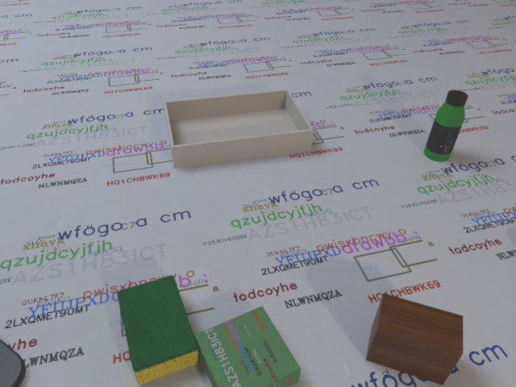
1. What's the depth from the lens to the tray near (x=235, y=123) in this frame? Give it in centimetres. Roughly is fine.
81
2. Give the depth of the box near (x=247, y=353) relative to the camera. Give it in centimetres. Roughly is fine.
44
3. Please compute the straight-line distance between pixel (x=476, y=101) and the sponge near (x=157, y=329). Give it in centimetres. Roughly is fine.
78
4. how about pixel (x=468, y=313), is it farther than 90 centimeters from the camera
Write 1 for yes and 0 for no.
0
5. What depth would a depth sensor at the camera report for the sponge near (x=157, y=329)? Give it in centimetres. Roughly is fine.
45
